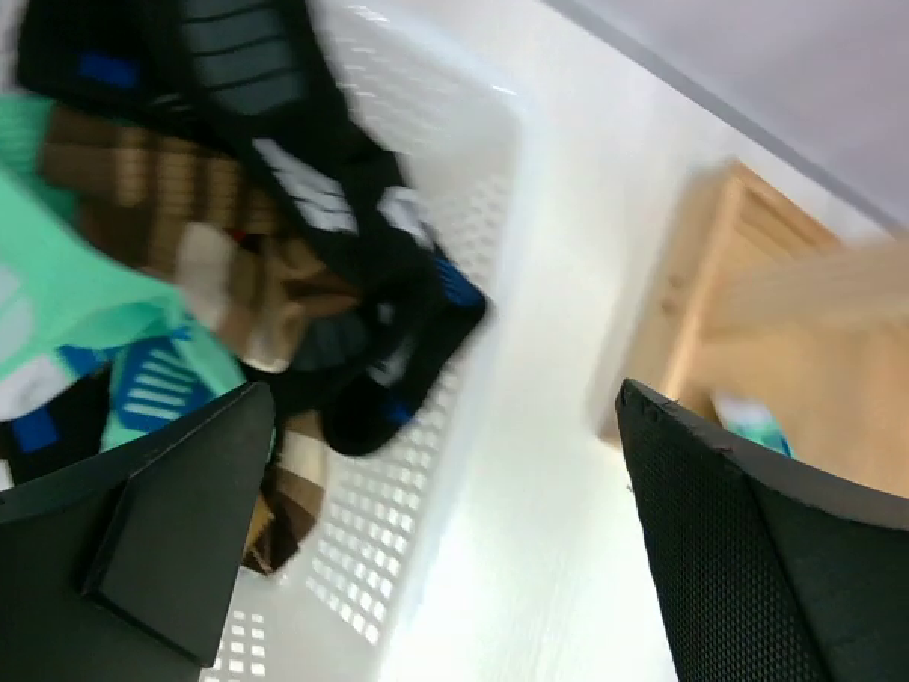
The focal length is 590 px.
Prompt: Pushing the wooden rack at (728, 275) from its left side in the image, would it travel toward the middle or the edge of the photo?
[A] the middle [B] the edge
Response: [B] the edge

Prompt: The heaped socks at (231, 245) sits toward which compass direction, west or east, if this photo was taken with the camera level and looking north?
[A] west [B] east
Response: [A] west

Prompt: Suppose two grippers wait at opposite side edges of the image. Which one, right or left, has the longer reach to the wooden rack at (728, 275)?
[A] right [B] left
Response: [B] left

